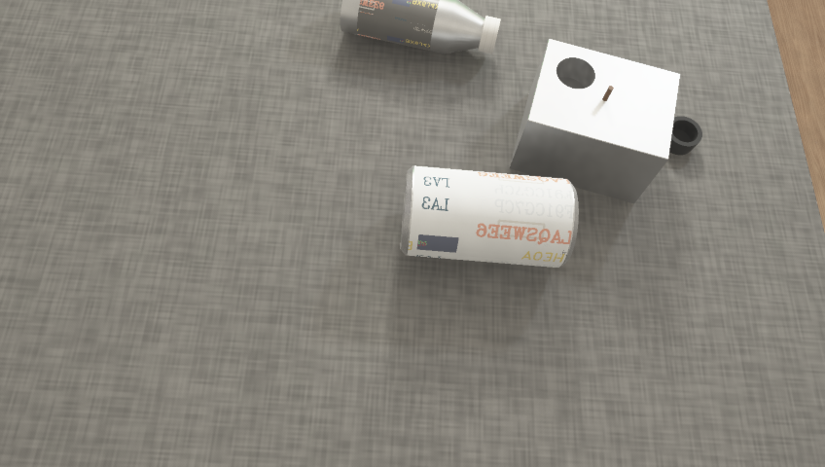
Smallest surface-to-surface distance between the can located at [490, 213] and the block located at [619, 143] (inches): 1
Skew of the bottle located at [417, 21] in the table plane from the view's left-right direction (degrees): 12
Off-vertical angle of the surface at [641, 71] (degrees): 90
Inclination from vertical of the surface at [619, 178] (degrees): 0
